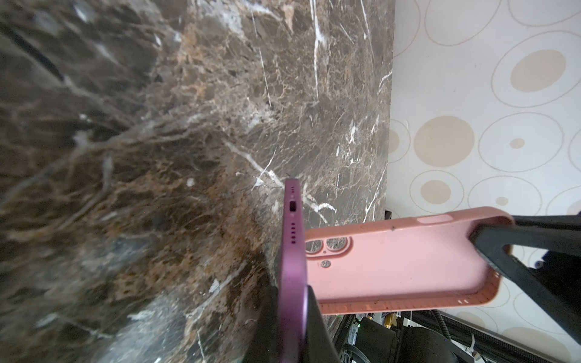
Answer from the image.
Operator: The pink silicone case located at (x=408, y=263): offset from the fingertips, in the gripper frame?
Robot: 3.6 inches right, 1.2 inches down, 1.9 inches forward
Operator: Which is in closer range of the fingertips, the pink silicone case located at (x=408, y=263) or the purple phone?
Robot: The purple phone
